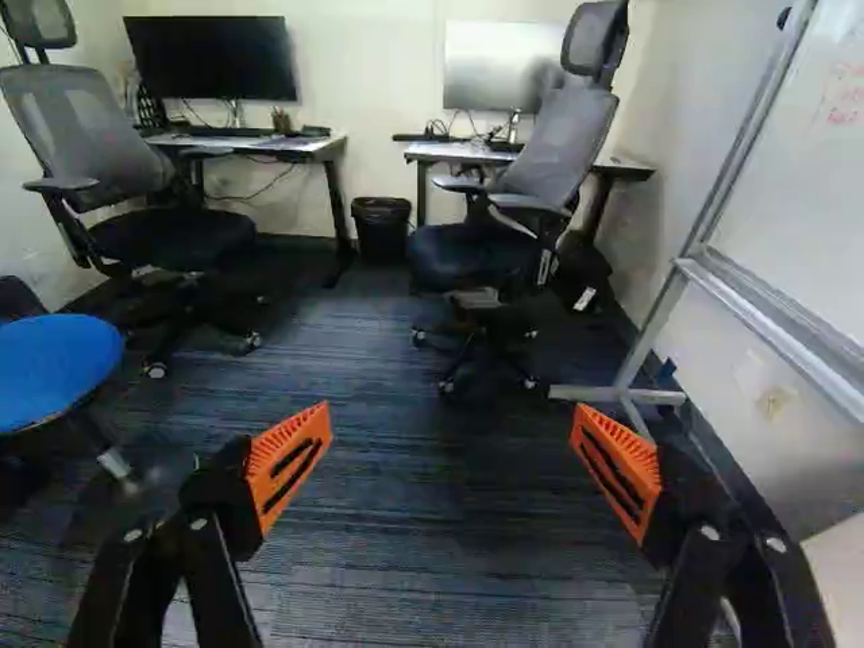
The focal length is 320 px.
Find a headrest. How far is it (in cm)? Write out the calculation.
Location: (596, 39)
Endpoints: (564, 39), (625, 39)
Size in pixels = 625 - 564 = 61 px
Physical size: about 17.2 cm
Distance = focal length * physical size / size in pixels = 320 * 17.2 / 61 = 90.2 cm
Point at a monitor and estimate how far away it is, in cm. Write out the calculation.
Location: (193, 57)
Endpoints: (137, 58), (290, 58)
Size in pixels = 290 - 137 = 153 px
Physical size: about 79.7 cm
Distance = focal length * physical size / size in pixels = 320 * 79.7 / 153 = 166.7 cm
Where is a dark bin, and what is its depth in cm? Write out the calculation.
Location: (380, 216)
Endpoints: (381, 197), (381, 262)
Size in pixels = 262 - 197 = 65 px
Physical size: about 41.5 cm
Distance = focal length * physical size / size in pixels = 320 * 41.5 / 65 = 204.3 cm
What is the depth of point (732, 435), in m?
1.077
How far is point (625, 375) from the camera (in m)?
1.210
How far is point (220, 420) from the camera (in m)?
1.183
